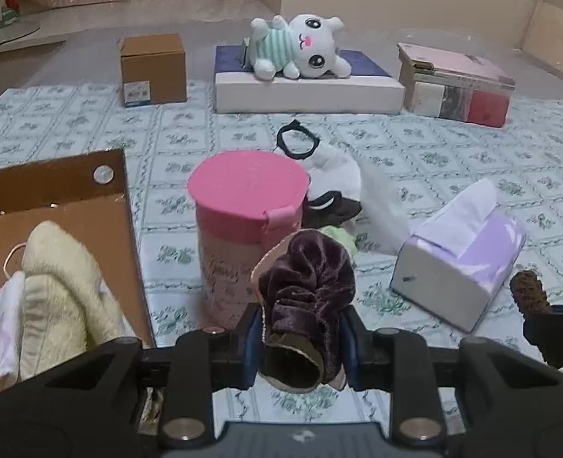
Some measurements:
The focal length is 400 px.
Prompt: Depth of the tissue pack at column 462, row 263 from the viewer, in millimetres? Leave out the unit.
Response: 334

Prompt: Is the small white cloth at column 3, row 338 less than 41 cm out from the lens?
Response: Yep.

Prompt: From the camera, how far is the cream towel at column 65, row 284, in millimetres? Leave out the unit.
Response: 257

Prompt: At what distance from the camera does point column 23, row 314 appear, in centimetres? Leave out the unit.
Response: 24.7

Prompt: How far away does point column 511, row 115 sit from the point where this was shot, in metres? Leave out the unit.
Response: 0.832

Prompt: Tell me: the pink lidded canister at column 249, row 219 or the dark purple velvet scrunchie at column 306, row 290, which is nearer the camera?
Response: dark purple velvet scrunchie

